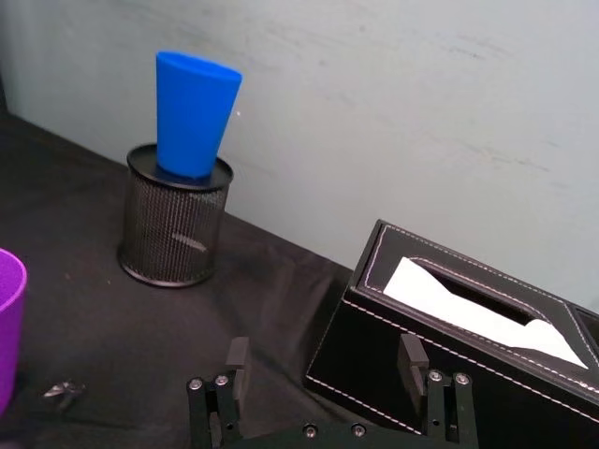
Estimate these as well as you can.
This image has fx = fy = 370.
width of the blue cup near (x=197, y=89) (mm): 50
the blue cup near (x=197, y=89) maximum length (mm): 93
